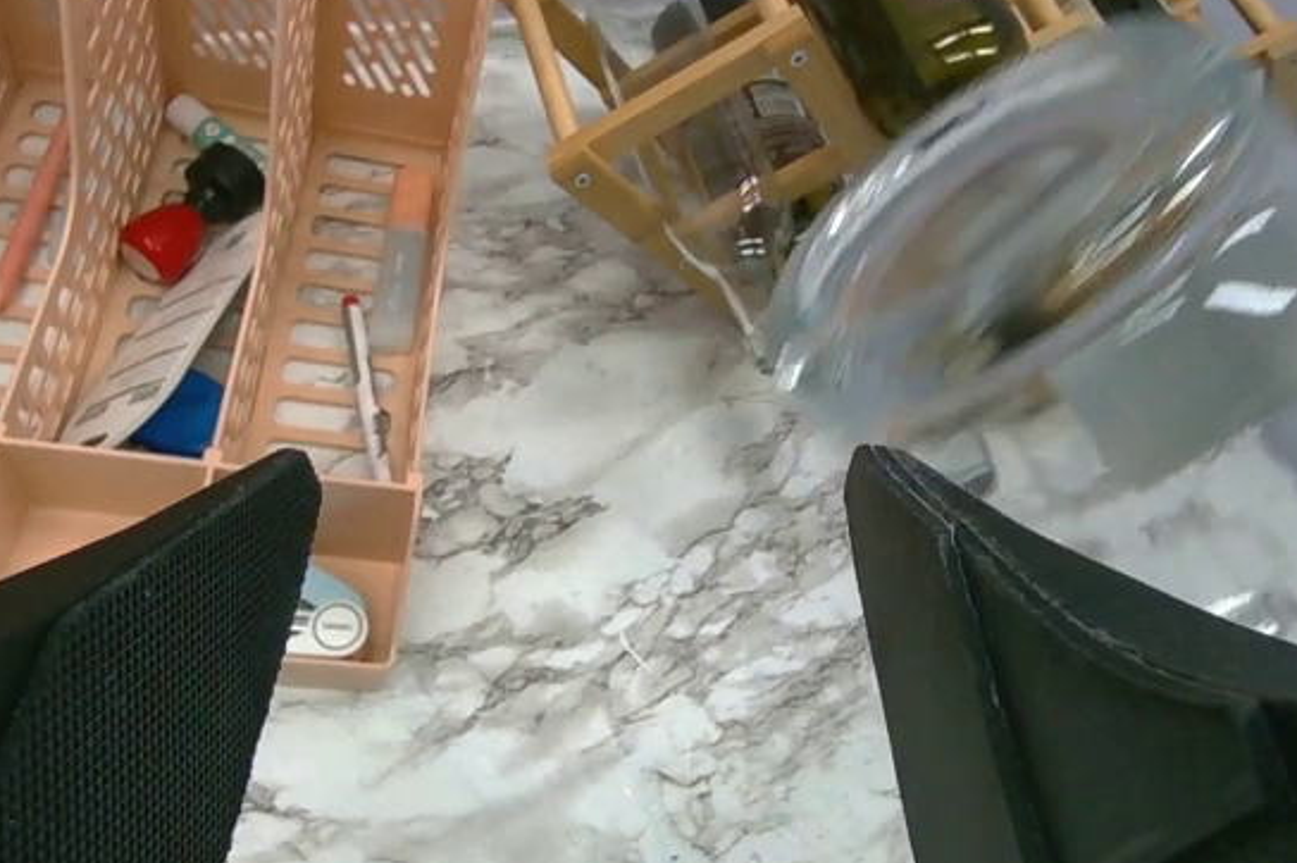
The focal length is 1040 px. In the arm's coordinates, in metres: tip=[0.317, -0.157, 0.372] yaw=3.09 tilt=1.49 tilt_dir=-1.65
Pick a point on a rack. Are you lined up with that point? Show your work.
Rack: at (764, 41)
Going straight down, the gripper lands at: (369, 857)
Error right in the image ≈ 0.102 m
Error up in the image ≈ 0.268 m
Image right, in the arm's axes = (cos(yaw), sin(yaw)) = (cos(3.09), sin(3.09)) = (-0.999, 0.052)
Image up, in the arm's axes = (-sin(yaw), cos(yaw)) = (-0.052, -0.999)
Move = error right × image right + error up × image up = 0.102 × (-0.999, 0.052) + 0.268 × (-0.052, -0.999) = (-0.116, -0.262) m
Target = tip + move = (0.317, -0.157) + (-0.116, -0.262) = (0.201, -0.419) m
Length of the move = √((-0.116)² + (-0.262)²) = 0.287 m
Lined up (within 0.02 m)? 0.287 ≥ 0.02, so no
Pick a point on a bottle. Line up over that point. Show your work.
Bottle: at (911, 10)
Going straight down, the gripper lands at: (369, 857)
Error right in the image ≈ 0.165 m
Error up in the image ≈ 0.289 m
Image right, in the arm's axes = (cos(yaw), sin(yaw)) = (cos(3.09), sin(3.09)) = (-0.999, 0.052)
Image up, in the arm's axes = (-sin(yaw), cos(yaw)) = (-0.052, -0.999)
Move = error right × image right + error up × image up = 0.165 × (-0.999, 0.052) + 0.289 × (-0.052, -0.999) = (-0.180, -0.280) m
Target = tip + move = (0.317, -0.157) + (-0.180, -0.280) = (0.137, -0.437) m
Length of the move = √((-0.180)² + (-0.280)²) = 0.333 m
Lined up already (within 0.02 m)? 0.333 ≥ 0.02, so no
